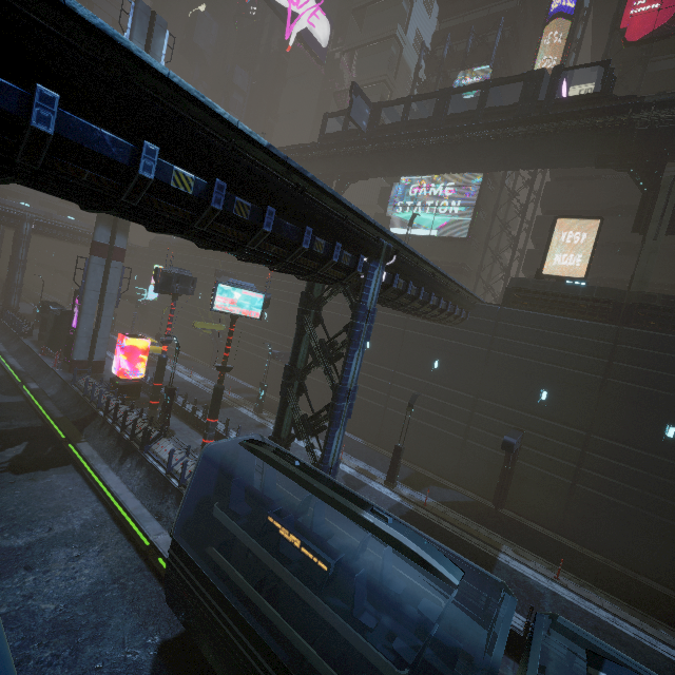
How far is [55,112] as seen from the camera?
4547 millimetres

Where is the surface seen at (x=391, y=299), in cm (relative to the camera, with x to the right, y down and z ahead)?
(233, -165, 1449)

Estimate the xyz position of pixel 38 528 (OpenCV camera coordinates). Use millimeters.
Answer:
(-11053, 7077, 12477)

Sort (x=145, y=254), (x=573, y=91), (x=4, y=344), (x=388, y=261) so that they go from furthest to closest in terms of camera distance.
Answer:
(x=573, y=91) → (x=145, y=254) → (x=4, y=344) → (x=388, y=261)

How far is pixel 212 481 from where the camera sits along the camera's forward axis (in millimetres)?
10039

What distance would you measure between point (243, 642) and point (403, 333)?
66.4 ft

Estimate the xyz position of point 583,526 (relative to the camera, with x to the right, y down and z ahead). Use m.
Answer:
(13.35, 10.26, 18.30)

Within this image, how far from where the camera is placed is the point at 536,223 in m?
30.1

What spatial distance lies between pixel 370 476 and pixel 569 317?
14.8 meters

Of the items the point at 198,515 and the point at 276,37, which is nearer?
the point at 198,515

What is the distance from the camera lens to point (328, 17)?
5103 centimetres

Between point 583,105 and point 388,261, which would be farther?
point 583,105

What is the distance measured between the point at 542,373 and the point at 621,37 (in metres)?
31.4

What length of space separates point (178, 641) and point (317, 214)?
41.7ft

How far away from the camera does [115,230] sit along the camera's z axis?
1000 inches

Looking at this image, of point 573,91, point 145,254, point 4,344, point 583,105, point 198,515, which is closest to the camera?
point 198,515

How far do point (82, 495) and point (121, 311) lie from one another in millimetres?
46273

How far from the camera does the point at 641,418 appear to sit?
56.7ft

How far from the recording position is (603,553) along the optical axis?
1773 centimetres

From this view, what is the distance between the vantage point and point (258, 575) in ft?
31.8

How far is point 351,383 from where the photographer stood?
12461 mm

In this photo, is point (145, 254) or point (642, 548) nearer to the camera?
point (642, 548)

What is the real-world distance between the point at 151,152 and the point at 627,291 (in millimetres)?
23379
